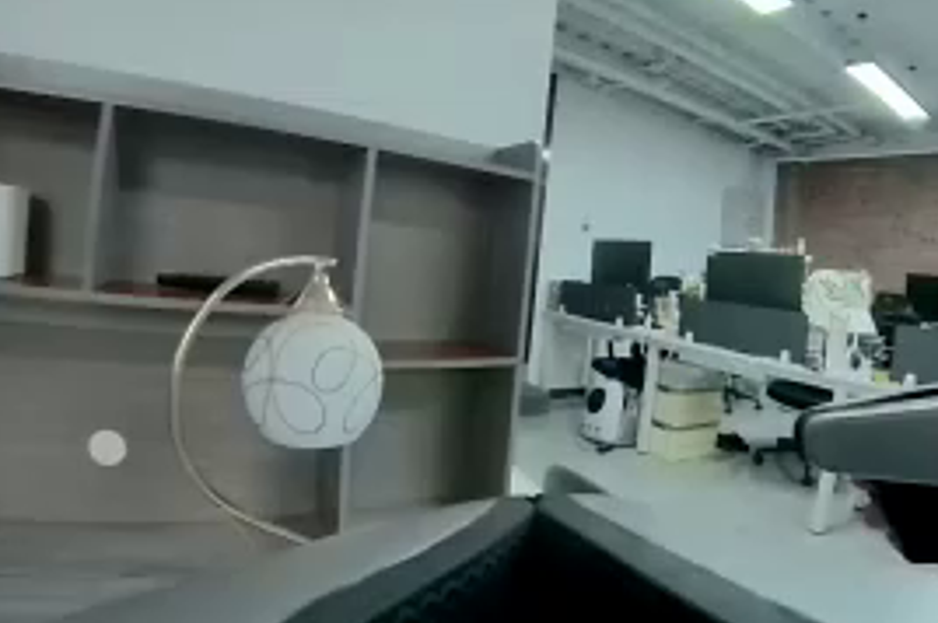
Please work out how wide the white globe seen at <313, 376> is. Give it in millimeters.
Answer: ~126 millimeters
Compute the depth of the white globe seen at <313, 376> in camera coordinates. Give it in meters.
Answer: ~0.448 meters
